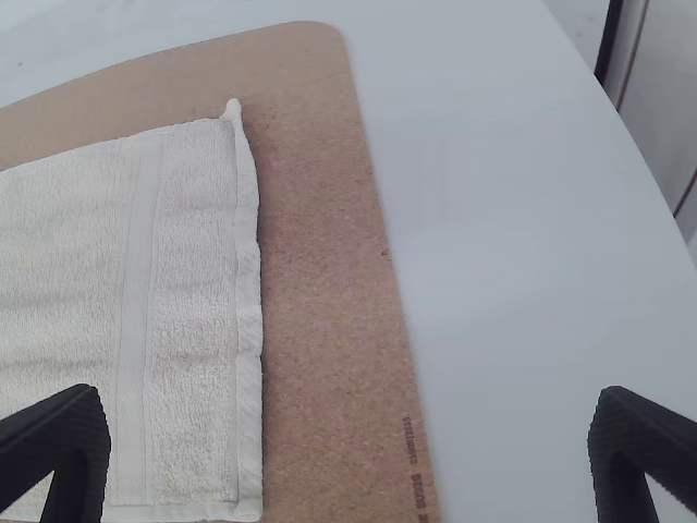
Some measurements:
excess range of the spot at (576,142) relative to the spot at (241,332): 5.3cm.
measured depth of the spot at (22,69): 48.6cm.
greater camera distance (the spot at (555,191), the spot at (220,424)): The spot at (555,191).
depth to the spot at (486,448): 27.1cm.
